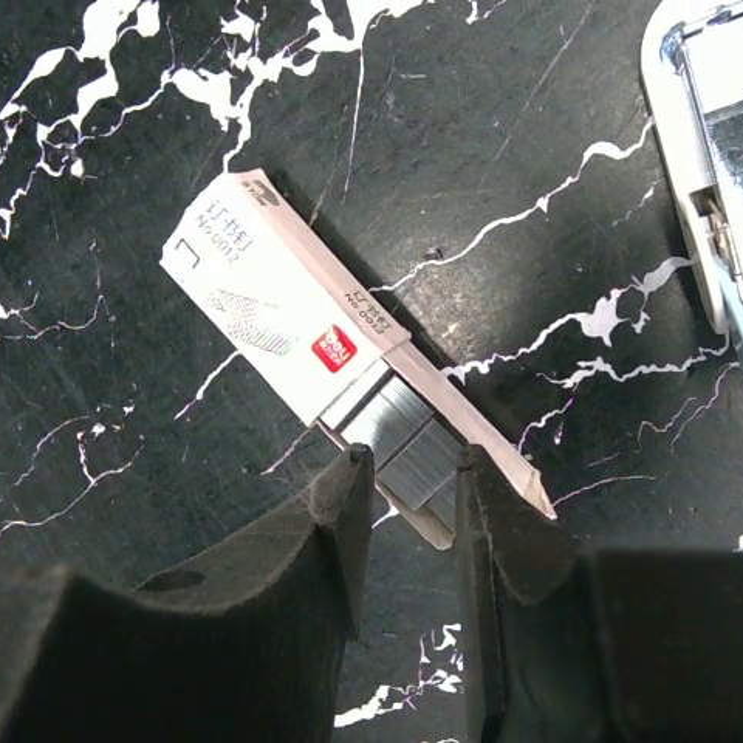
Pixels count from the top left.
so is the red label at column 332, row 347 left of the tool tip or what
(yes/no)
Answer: Yes.
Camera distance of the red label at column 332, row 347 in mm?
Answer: 149 mm.
